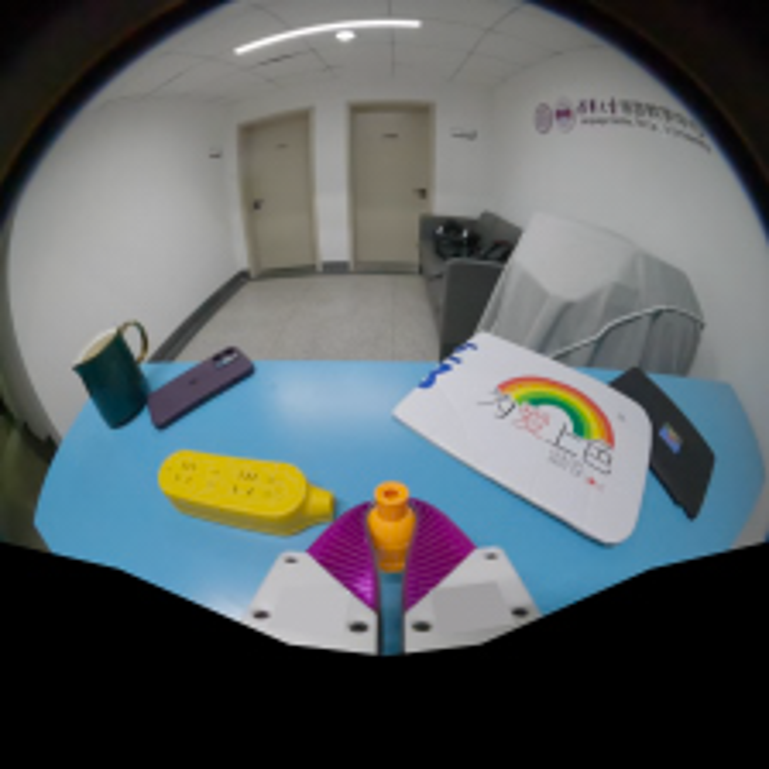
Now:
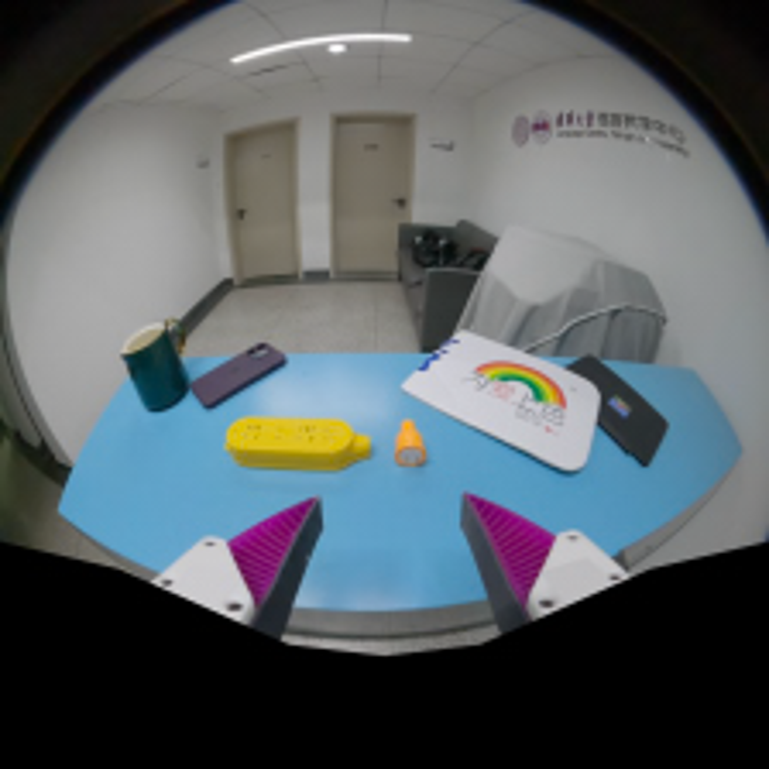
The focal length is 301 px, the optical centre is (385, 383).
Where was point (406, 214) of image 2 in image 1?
[428, 205]
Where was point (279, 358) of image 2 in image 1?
[247, 366]
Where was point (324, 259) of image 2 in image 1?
[343, 250]
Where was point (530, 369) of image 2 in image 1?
[568, 387]
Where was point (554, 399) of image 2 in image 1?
[599, 433]
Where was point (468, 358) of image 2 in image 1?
[487, 371]
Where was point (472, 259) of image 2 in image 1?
[495, 251]
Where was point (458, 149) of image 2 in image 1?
[480, 138]
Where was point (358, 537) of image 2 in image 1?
hidden
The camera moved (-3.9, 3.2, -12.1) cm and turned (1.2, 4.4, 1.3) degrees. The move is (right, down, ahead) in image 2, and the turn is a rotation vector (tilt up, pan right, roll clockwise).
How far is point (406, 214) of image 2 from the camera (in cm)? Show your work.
In image 1: (428, 205)
Lens distortion: too large to triangulate
Estimated depth ~ 307.8 cm
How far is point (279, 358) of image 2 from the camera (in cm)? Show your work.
In image 1: (247, 366)
Lens distortion: too large to triangulate
Estimated depth ~ 47.8 cm
